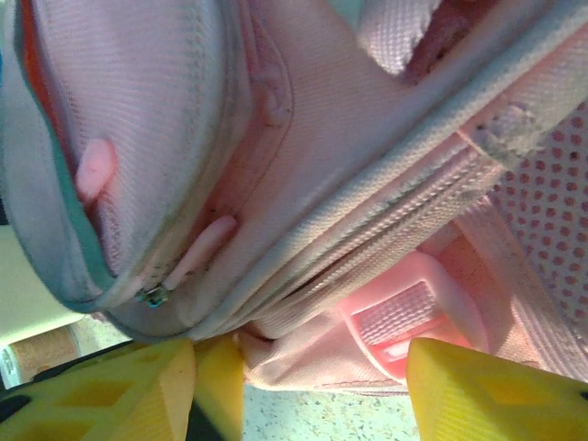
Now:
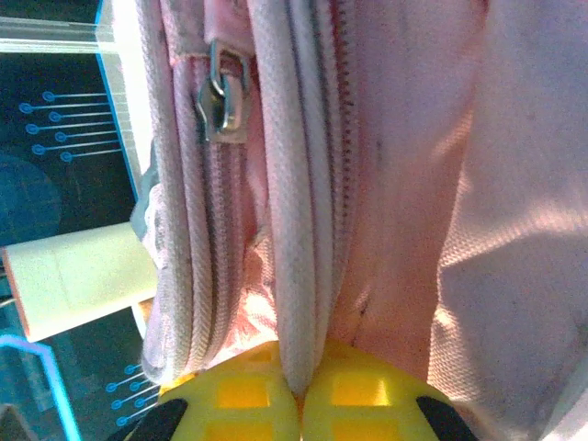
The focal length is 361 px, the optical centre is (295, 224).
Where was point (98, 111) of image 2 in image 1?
out of view
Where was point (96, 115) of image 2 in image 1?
out of view
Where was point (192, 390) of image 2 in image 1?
on the gripper
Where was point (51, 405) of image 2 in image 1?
out of view
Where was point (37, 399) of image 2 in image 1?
out of view
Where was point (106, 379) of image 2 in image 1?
out of view
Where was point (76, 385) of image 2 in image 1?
out of view
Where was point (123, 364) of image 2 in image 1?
out of view
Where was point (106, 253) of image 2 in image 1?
out of view
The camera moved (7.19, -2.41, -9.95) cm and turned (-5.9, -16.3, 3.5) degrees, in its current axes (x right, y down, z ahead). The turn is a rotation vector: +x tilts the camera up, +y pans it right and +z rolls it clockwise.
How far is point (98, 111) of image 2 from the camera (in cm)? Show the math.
Same point in image 1: out of view, so can't triangulate
Estimated depth ~ 68.3 cm
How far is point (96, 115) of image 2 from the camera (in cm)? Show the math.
Same point in image 1: out of view, so can't triangulate
Estimated depth ~ 68.1 cm
